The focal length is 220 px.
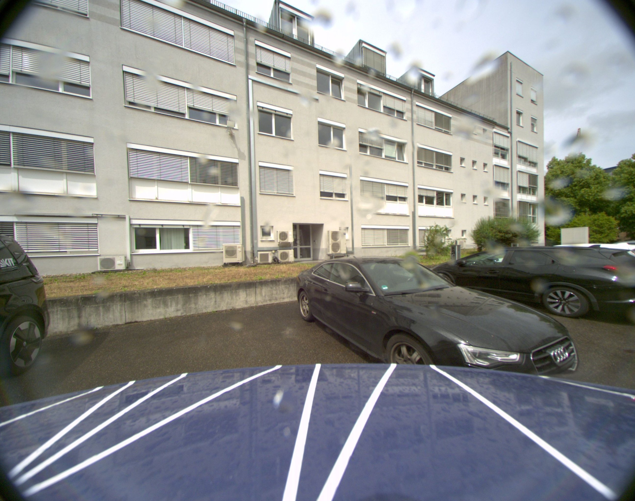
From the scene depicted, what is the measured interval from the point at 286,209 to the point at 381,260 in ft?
19.2

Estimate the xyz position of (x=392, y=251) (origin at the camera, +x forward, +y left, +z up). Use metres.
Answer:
(15.19, -5.05, 0.14)

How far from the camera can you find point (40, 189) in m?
7.98

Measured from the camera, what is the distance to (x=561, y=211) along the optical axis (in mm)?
29291

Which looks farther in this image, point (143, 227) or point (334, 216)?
point (334, 216)

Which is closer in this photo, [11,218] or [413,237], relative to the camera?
[11,218]

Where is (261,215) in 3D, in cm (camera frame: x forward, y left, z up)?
(1129, 293, 190)

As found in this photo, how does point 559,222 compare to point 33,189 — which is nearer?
point 33,189

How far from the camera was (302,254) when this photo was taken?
52.4 ft

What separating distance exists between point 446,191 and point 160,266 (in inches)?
770

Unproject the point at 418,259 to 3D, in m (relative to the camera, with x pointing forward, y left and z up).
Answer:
(13.18, -5.87, -0.38)

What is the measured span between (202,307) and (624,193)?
44.8m

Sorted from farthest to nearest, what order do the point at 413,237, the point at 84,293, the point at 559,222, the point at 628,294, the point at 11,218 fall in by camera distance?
1. the point at 559,222
2. the point at 413,237
3. the point at 11,218
4. the point at 84,293
5. the point at 628,294

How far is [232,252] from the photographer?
1034 centimetres

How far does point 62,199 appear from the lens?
8.11 m

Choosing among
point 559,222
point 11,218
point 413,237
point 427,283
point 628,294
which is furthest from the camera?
point 559,222

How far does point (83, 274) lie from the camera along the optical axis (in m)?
8.38

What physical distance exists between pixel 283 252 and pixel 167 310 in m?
7.04

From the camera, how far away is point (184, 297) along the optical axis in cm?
513

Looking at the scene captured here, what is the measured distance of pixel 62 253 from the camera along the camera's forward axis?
8.07 meters

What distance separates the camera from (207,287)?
5987 millimetres

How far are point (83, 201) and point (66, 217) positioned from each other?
0.78m

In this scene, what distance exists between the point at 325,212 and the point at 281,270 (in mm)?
5077
